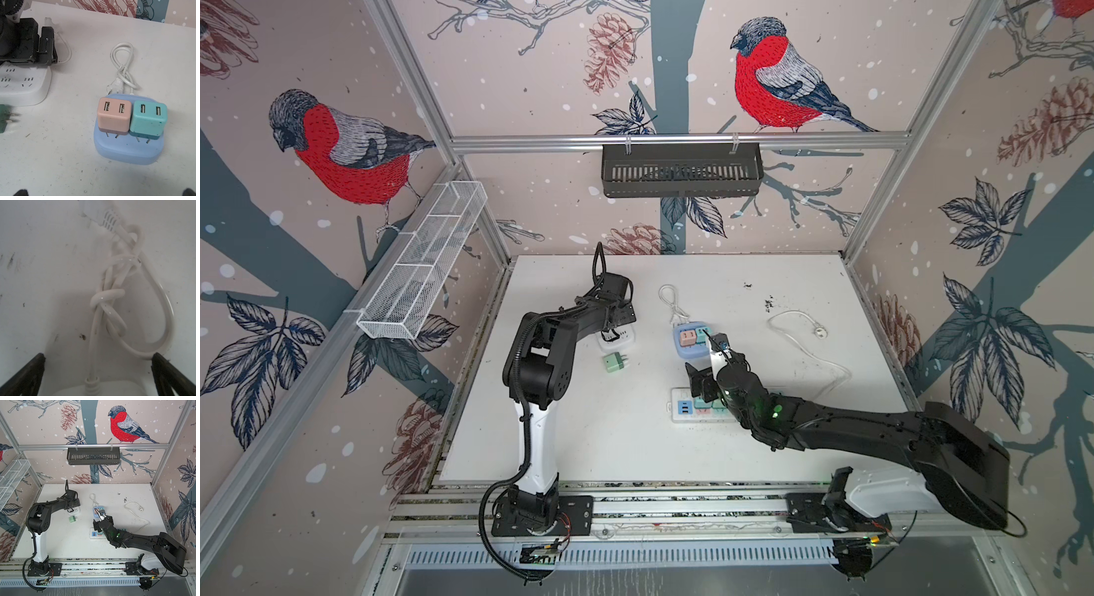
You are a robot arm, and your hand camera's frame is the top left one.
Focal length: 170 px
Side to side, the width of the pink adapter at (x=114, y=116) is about 3.9cm.
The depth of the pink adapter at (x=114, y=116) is 19.4cm.
